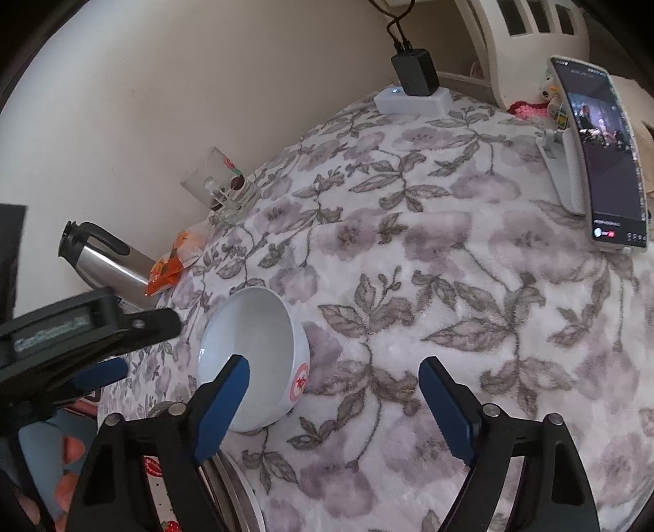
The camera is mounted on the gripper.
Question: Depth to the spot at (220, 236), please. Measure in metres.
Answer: Its depth is about 0.387m.

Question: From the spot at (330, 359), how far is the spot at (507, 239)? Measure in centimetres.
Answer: roughly 17.0cm

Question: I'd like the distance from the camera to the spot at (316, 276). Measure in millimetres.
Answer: That's 239mm.

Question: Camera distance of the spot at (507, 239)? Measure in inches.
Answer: About 6.2in from the camera.

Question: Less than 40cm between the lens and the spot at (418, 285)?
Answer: yes

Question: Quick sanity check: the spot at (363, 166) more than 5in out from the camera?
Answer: yes

